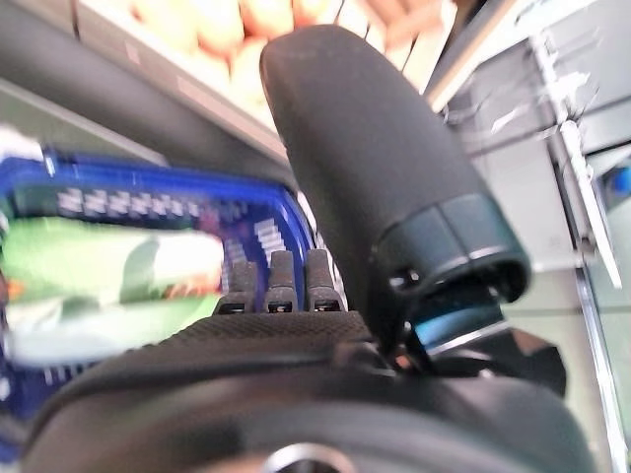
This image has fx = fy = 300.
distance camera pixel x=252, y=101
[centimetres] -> 36.2
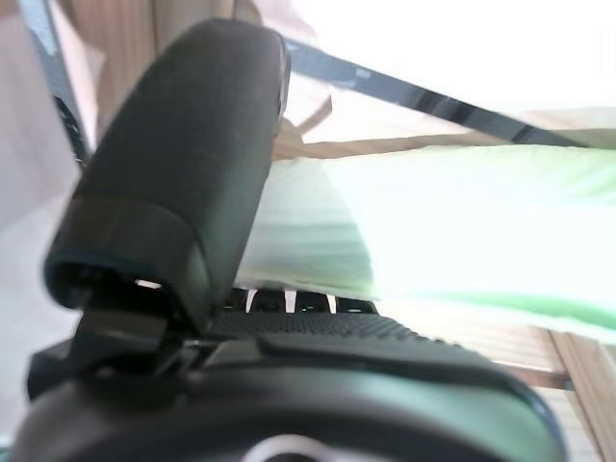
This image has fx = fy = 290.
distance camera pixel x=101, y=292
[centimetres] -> 5.2
